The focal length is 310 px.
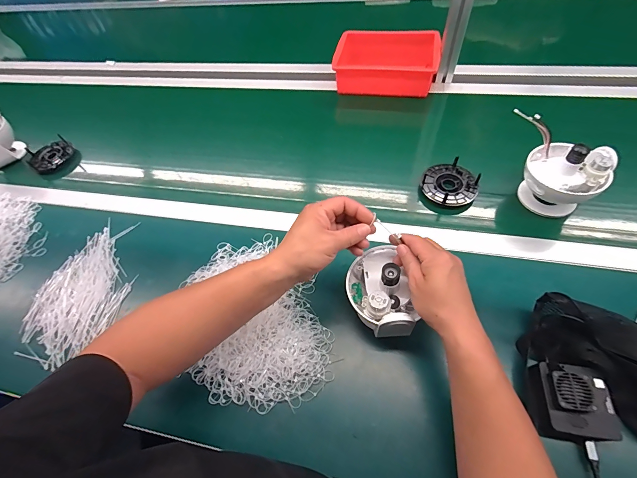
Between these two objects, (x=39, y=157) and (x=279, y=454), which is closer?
(x=279, y=454)

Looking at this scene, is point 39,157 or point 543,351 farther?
point 39,157

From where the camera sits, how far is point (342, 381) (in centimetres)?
43.3

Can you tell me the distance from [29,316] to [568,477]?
32.37 inches

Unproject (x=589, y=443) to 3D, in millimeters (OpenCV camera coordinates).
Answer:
(314, 237, 360)

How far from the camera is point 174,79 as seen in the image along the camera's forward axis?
37.06 inches

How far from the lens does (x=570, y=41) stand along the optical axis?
1177 mm

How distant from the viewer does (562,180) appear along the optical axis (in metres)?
0.496

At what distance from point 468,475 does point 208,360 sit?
34.7 centimetres

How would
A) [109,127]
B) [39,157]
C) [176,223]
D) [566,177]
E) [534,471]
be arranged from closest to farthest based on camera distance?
[534,471] → [566,177] → [176,223] → [39,157] → [109,127]

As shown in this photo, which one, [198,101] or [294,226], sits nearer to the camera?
[294,226]

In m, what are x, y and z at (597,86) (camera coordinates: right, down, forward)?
(0.634, -0.348, 0.707)

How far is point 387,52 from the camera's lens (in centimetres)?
79.9

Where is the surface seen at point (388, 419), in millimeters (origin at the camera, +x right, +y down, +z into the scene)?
(92, 236, 409)

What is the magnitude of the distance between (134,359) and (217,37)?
1.609m

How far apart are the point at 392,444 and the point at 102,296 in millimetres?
514

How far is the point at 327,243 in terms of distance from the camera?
364mm

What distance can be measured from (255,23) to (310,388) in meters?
1.582

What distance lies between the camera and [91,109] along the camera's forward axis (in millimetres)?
898

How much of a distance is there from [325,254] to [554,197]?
0.398 meters

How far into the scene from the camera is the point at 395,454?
1.273ft

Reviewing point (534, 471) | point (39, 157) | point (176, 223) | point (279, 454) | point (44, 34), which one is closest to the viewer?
point (534, 471)

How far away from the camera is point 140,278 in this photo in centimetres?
56.2
